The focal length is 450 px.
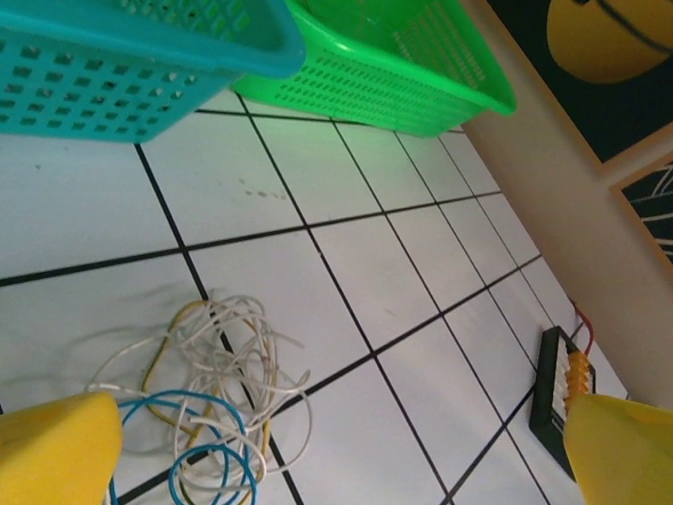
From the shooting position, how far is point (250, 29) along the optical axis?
8.98 inches

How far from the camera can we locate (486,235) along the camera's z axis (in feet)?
1.691

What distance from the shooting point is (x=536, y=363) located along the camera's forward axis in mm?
444

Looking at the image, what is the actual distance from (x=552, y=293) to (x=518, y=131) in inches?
9.78

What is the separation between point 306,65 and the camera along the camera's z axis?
307 mm

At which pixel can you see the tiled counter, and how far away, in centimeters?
(350, 259), 33.6 centimeters

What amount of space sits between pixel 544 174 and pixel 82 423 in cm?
67.8

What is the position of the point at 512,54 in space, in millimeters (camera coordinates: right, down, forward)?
(255, -287, 650)

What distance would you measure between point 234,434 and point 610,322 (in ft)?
1.955

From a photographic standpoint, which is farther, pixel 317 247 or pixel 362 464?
pixel 317 247

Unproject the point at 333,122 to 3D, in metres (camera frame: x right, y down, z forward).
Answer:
(-0.003, -0.120, 0.417)

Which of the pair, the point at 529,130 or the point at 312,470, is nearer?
the point at 312,470

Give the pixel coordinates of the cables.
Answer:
(207, 402)

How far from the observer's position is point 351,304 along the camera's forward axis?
0.314 m

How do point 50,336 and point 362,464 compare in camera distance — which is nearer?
point 50,336

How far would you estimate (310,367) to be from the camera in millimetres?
265

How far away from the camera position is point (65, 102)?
7.70 inches

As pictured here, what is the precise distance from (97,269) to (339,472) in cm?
16.2

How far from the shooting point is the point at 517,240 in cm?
56.9
